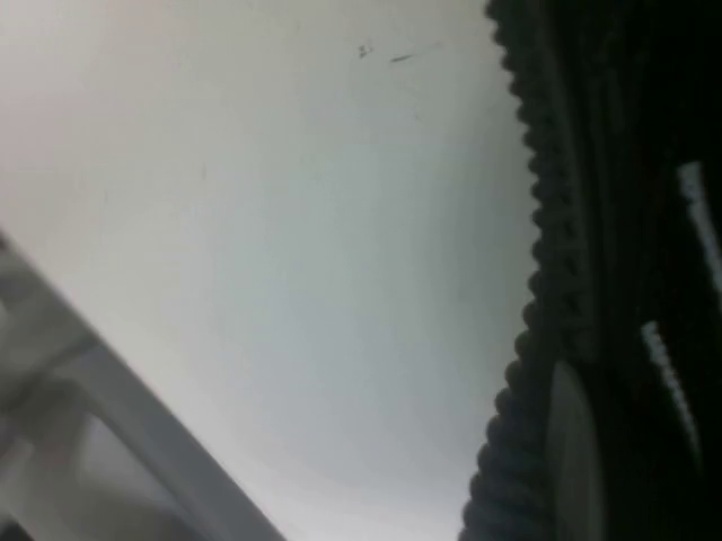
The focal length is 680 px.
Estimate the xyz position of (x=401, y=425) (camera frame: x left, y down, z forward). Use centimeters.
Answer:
(-1.6, 4.9, 22.4)

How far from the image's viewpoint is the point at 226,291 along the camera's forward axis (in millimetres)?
224

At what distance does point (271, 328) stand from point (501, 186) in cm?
8.7

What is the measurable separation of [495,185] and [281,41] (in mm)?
80

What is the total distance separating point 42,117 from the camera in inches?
8.72

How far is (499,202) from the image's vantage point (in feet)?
0.69

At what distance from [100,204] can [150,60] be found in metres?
0.05

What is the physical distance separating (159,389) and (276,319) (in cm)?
4.8

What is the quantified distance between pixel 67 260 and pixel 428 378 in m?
0.13

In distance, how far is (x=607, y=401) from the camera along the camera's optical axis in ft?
0.32

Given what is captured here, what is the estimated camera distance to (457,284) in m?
0.22

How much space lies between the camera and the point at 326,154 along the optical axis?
214 mm

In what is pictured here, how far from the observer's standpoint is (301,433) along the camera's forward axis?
22.8 cm

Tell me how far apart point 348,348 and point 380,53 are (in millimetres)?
94

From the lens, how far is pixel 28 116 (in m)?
0.22

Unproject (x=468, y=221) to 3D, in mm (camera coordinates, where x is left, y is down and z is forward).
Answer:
(-37, -18, 213)

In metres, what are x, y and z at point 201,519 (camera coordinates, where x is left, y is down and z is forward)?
(0.052, 0.083, 0.235)

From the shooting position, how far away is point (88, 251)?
0.23 m
